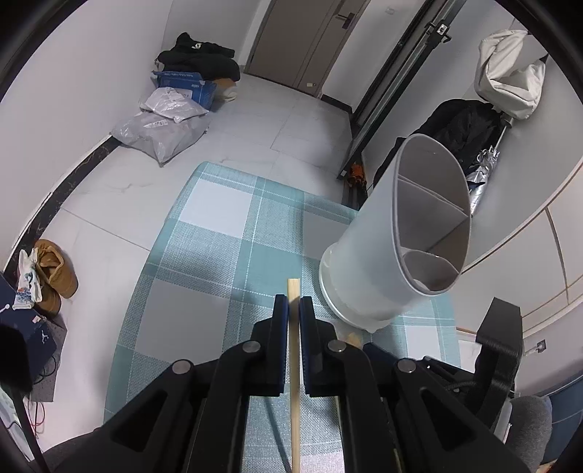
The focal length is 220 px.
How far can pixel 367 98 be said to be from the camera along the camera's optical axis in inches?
67.57

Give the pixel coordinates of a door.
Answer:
(302,39)

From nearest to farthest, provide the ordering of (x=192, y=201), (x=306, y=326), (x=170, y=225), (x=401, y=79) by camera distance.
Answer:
(x=306, y=326) → (x=170, y=225) → (x=192, y=201) → (x=401, y=79)

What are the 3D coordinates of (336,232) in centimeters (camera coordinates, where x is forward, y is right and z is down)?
(30.2, 6.2, -2.1)

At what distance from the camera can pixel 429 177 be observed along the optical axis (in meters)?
0.176

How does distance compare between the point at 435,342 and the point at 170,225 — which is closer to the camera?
the point at 170,225

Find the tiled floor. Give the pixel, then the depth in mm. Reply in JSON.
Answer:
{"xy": [291, 120], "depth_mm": 1429}

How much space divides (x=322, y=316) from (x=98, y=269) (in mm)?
670

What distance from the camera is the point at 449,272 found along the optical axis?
16.6 centimetres

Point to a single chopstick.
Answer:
(293, 349)

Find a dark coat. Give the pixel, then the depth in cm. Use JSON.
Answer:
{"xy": [459, 123], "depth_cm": 33.9}

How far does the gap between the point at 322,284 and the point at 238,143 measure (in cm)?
104.6

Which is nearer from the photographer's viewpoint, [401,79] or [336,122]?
[401,79]

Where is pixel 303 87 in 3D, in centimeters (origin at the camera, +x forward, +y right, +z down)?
(196.4, 13.7, -173.7)

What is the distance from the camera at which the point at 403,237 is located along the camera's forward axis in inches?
7.72

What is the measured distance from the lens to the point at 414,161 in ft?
0.534

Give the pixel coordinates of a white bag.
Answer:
(508,66)

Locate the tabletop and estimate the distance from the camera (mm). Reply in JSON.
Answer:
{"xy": [218, 254], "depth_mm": 218}

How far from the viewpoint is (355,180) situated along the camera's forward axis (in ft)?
3.598

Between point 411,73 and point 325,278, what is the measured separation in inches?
37.66

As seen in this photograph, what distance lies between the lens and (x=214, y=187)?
0.264 metres

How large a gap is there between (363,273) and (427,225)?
81 mm

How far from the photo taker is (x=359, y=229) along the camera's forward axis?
181mm
